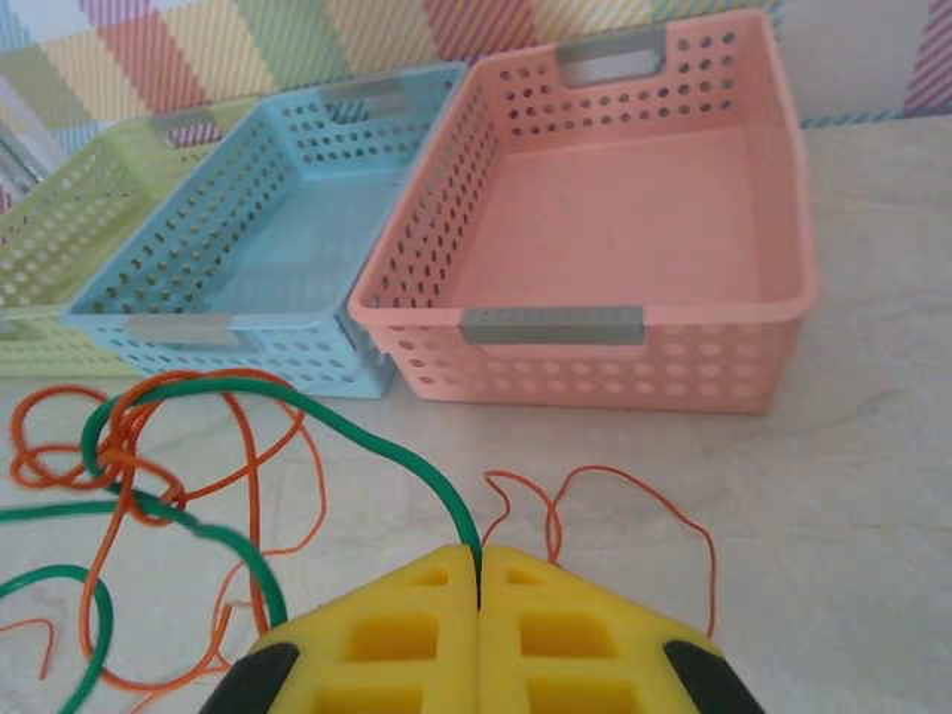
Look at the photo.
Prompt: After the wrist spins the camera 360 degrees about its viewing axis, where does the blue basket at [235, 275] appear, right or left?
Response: left

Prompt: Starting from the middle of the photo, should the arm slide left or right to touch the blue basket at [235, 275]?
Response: left

